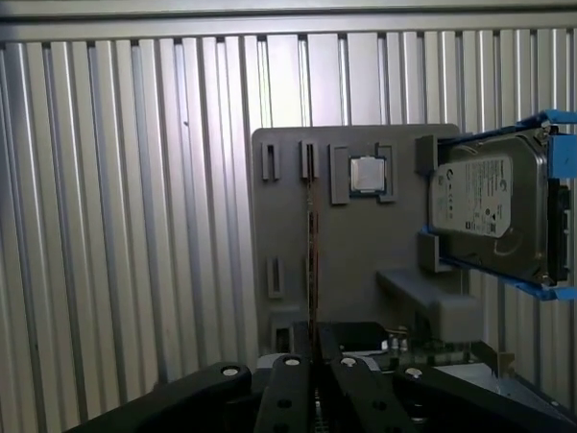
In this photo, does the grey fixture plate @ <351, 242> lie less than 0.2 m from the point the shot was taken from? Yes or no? No.
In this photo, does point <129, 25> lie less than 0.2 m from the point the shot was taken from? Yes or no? No.
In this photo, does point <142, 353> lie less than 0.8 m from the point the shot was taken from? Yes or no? Yes.
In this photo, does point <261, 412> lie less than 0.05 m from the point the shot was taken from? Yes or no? No.
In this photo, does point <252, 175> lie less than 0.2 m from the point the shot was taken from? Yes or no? No.
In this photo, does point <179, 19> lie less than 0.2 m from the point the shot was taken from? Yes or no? No.
